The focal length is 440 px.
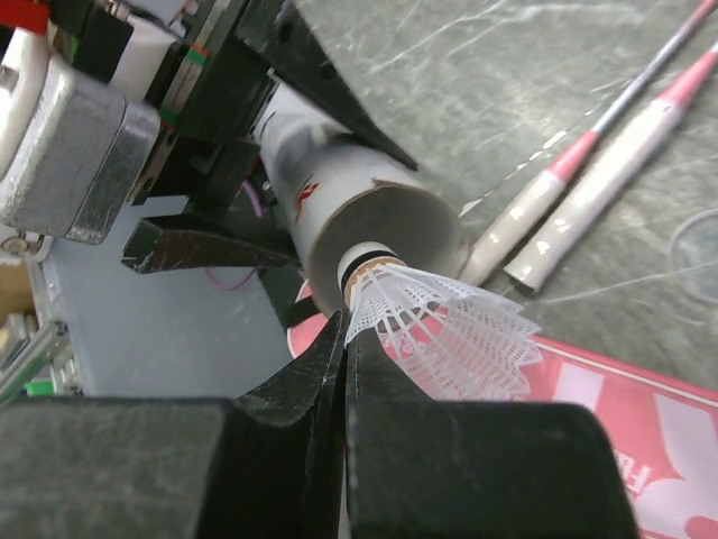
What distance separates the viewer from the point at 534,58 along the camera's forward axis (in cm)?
38.6

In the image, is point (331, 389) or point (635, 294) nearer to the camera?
point (331, 389)

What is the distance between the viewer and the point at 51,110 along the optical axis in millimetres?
97

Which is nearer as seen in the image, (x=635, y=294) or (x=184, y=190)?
(x=184, y=190)

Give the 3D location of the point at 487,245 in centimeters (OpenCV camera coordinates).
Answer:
(9.9, -1.8, 36.3)

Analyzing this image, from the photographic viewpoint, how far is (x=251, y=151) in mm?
233

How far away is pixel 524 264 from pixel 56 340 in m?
0.732

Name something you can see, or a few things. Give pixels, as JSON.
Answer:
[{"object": "shuttlecock", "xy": [449, 326]}]

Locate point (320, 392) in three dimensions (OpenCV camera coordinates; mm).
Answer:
(-9, 23, 81)

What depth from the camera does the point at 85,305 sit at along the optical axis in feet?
2.300

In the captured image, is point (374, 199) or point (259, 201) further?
point (259, 201)

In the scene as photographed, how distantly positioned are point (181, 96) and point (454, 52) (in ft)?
1.130

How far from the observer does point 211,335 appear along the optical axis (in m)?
0.539

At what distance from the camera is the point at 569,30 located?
373 mm

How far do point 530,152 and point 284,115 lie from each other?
219 millimetres

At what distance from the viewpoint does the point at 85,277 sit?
711 mm

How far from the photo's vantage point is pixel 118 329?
0.647m

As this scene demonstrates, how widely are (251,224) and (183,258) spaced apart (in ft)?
0.178
